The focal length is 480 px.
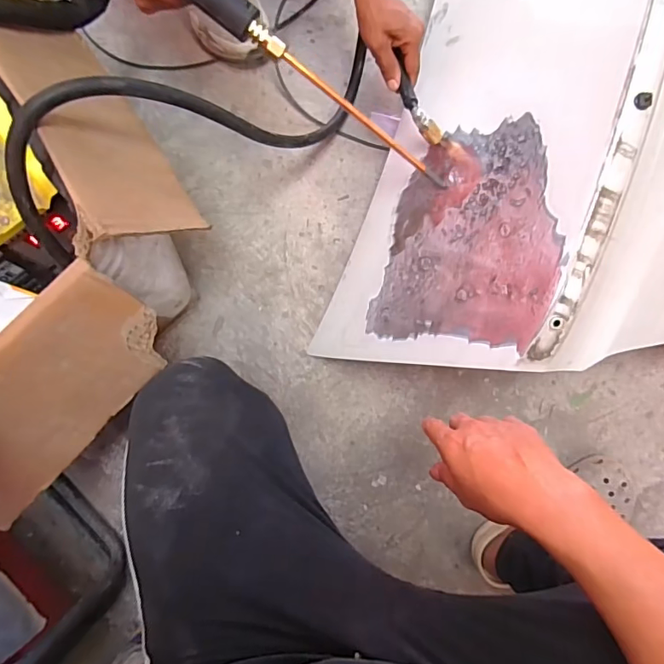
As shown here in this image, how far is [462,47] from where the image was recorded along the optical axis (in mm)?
611

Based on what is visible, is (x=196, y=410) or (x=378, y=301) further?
(x=378, y=301)

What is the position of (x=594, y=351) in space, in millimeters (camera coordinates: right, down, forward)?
(296, 21, 533)

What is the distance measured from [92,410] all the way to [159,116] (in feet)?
1.62

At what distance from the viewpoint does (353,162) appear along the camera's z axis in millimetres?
756

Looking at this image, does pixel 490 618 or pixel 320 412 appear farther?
pixel 320 412

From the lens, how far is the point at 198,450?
1.527ft

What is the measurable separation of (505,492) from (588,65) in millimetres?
443

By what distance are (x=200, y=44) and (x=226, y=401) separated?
0.61 metres

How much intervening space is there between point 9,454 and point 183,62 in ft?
2.08

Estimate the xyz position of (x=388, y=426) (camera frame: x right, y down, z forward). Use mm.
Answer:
(86, 143, 734)

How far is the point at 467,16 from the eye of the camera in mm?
610

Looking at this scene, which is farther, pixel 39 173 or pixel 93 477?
pixel 93 477

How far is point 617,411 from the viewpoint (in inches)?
28.59

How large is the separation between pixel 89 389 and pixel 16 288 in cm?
17.4

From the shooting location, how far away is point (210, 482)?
1.480 ft

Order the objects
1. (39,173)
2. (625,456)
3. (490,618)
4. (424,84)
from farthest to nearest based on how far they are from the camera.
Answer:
1. (625,456)
2. (424,84)
3. (39,173)
4. (490,618)

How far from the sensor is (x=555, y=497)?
0.34 m

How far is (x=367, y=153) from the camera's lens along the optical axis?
756 millimetres

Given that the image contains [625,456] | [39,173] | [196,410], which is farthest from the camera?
[625,456]

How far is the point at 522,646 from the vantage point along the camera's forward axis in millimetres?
387

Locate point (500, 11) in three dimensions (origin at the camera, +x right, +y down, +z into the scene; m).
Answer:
(0.211, -0.402, 0.574)

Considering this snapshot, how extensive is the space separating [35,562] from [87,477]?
0.498ft
